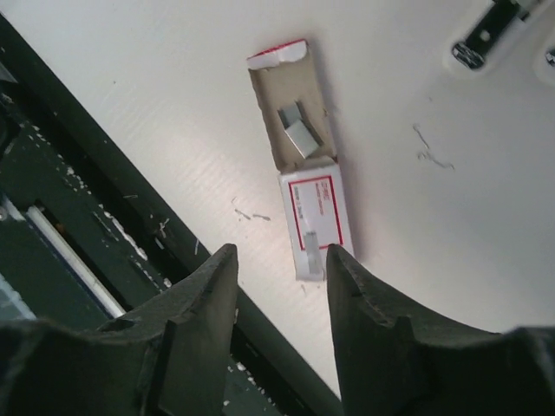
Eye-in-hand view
Q1. In this image, is pixel (283, 169) over 100 millimetres away from the camera?
A1. yes

Q2. Report the depth value at pixel (306, 296). A rough figure will do. Don't use digits.
A2. two hundred fifty millimetres

Q3. Estimate the real-world distance between pixel (283, 169) and pixel (250, 180). A rough figure will do. Don't use digits.
A3. twenty-seven millimetres

Q4. At what distance from the camera does pixel (153, 38) appear? A rough figure will do. Don't use digits.
A4. two hundred forty-nine millimetres

Q5. At what distance from the camera does pixel (267, 109) appear? A rough figure will do. Don't use digits.
A5. two hundred thirty-five millimetres

